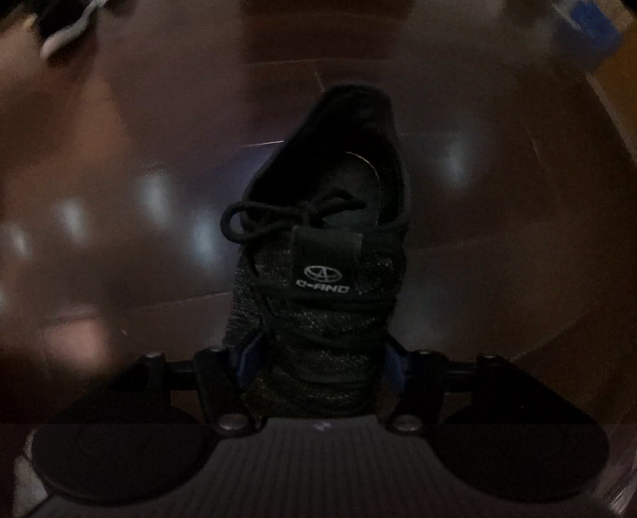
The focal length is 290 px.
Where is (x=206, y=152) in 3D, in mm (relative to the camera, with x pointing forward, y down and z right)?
(352, -153, -146)

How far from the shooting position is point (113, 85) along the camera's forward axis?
352 mm

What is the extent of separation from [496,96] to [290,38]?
1.363 ft

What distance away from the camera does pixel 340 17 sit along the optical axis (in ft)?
1.46

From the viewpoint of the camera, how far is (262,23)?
0.41 meters

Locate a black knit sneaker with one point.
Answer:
[322,255]

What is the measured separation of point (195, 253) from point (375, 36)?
516 mm

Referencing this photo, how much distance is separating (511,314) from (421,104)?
0.35 metres

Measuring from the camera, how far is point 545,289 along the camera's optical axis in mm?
367

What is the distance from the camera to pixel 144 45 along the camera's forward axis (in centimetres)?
37.4

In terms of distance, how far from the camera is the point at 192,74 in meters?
0.37

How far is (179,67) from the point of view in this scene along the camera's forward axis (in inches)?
14.67

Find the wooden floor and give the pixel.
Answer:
[497, 247]

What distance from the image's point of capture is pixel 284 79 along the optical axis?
0.39m

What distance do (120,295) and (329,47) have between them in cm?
50.8

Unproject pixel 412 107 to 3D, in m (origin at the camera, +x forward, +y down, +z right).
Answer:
(0.402, -0.252, 0.148)
